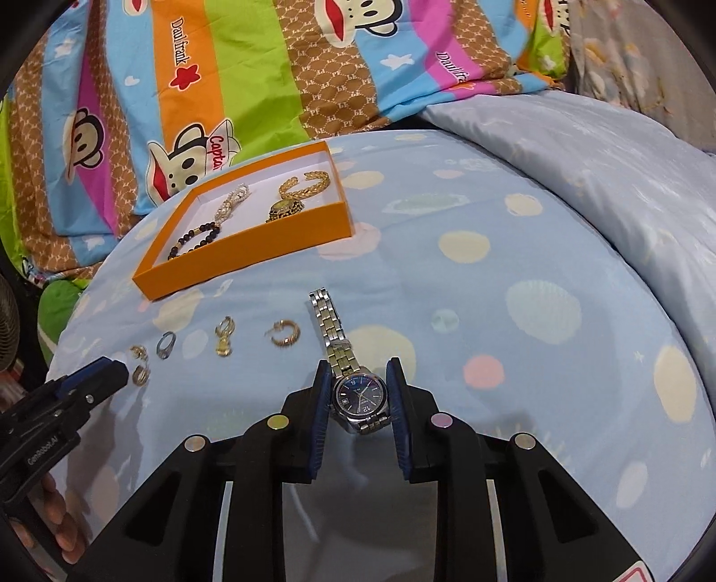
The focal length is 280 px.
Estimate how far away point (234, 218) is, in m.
0.284
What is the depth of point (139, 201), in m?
0.420
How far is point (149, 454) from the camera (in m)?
0.115
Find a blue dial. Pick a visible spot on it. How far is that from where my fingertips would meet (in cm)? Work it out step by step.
Where the fingertips would meet: at (361, 377), depth ≈ 12.9 cm
Blue dial: at (361, 392), depth ≈ 11.4 cm
Forward = object depth - fingertip depth = 11.4 - 12.9 = -1.5 cm
Right of the fingertips ≈ 0.0 cm
Down from the fingertips ≈ 0.2 cm
Distance = √(forward² + right² + down²) = √((-1.5)² + 0.0² + 0.2²) = 1.5 cm
